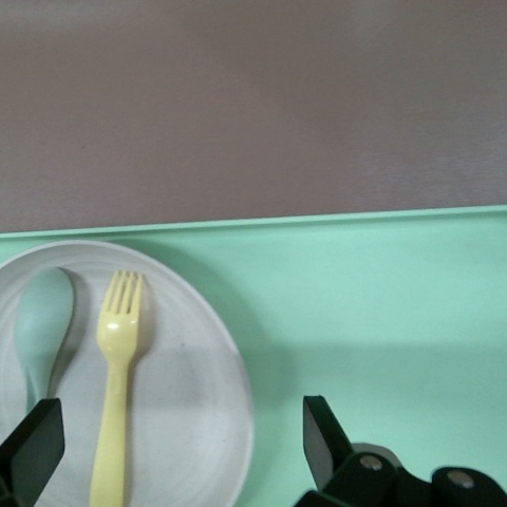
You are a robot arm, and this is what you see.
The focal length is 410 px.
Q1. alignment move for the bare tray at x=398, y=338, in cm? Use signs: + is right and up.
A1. [11.5, 0.7]

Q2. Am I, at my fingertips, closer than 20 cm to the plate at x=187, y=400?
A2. Yes.

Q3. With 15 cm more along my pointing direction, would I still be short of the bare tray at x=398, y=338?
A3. No.

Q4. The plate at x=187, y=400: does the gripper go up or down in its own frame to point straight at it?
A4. down

